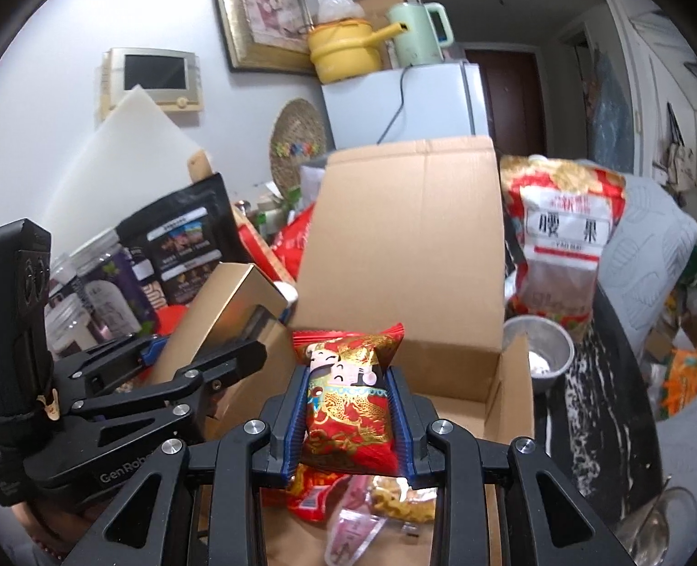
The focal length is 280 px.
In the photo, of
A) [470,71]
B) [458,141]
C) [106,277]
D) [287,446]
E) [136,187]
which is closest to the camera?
[287,446]

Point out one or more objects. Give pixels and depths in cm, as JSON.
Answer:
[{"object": "red snack packet", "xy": [348, 397], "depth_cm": 9.2}]

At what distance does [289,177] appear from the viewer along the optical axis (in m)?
0.539

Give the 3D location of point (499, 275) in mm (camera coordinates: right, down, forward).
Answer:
(142, -8, 239)

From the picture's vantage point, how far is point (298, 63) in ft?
2.271

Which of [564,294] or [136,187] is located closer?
[564,294]

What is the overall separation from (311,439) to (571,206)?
0.338 m

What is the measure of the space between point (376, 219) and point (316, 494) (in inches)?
11.23

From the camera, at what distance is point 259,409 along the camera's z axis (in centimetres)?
26.9

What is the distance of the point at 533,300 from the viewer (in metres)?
0.295

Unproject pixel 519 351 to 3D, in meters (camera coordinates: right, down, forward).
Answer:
(0.134, 0.051, 0.186)

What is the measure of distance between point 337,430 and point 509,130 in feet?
12.335

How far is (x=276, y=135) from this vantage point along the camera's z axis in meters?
0.460

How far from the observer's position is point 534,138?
2.528 meters

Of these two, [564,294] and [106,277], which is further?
[564,294]

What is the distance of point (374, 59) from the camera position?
67.5 cm

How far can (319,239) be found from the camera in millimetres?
332

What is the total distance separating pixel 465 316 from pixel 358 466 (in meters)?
0.195
